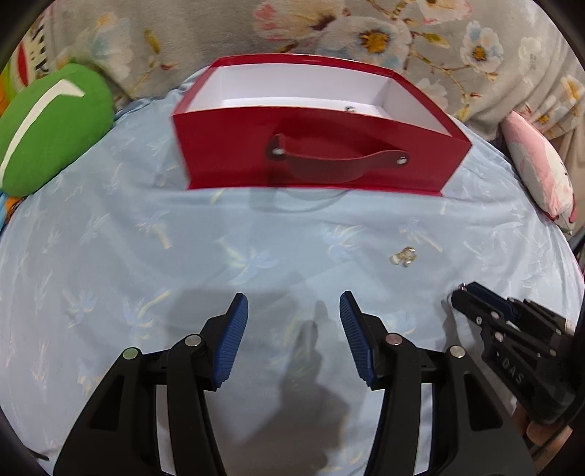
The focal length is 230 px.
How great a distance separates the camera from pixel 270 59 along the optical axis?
0.300m

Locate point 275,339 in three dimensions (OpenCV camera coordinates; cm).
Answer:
(-1.1, 6.7, 13.9)

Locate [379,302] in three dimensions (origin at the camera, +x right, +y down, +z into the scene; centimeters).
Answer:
(6.8, 5.0, 16.1)

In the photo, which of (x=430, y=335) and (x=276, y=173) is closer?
(x=430, y=335)

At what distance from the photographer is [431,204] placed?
241 millimetres

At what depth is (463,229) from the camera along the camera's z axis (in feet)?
0.738

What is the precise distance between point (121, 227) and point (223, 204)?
4.49 inches

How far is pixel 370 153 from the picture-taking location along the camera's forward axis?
208mm

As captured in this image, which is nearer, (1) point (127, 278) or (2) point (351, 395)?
(2) point (351, 395)

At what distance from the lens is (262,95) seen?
35.5 centimetres

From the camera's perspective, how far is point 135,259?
16.3 cm

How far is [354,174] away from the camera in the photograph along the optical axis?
0.628ft

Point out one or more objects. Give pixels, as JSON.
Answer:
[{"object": "pink cushion", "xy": [538, 171]}, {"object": "red box", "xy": [322, 154]}, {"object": "green cushion", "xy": [48, 132]}]

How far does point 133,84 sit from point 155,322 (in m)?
0.536

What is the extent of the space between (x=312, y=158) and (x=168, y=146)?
230 millimetres

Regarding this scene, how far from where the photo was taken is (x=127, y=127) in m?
0.301

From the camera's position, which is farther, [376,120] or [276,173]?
[276,173]

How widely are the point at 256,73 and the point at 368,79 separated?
20.9 centimetres
